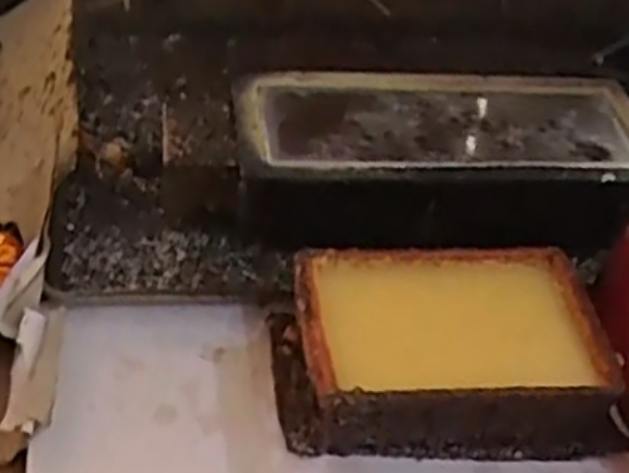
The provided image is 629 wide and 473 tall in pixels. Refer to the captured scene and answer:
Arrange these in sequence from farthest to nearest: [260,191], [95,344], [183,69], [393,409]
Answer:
[183,69] → [260,191] → [95,344] → [393,409]

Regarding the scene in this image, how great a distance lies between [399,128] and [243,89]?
0.442 ft

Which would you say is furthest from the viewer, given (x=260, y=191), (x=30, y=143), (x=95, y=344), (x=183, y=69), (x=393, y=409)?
(x=183, y=69)

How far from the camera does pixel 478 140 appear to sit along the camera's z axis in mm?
754

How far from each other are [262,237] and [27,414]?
0.245 m

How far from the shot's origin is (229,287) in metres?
0.708

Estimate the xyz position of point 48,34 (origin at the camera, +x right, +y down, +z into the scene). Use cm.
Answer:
(-25.1, -19.0, 86.8)

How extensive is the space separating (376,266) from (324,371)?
112 mm

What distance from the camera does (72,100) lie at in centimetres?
79.2

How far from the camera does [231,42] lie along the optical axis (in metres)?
1.061

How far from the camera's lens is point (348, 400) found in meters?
0.565

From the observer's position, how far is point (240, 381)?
0.644m

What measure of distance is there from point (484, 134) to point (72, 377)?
1.229 feet

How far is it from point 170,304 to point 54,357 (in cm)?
10.2

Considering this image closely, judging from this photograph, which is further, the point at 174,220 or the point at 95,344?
the point at 174,220

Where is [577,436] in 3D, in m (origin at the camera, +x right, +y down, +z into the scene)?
(0.174, 0.133, 0.626)

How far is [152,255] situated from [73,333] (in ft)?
0.387

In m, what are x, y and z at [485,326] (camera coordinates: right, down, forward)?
(0.119, 0.063, 0.654)

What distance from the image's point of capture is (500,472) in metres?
0.617

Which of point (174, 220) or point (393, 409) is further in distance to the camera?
point (174, 220)

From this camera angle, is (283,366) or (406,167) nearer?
(283,366)

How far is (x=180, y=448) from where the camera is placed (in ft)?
1.982

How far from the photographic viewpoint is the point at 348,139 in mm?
745
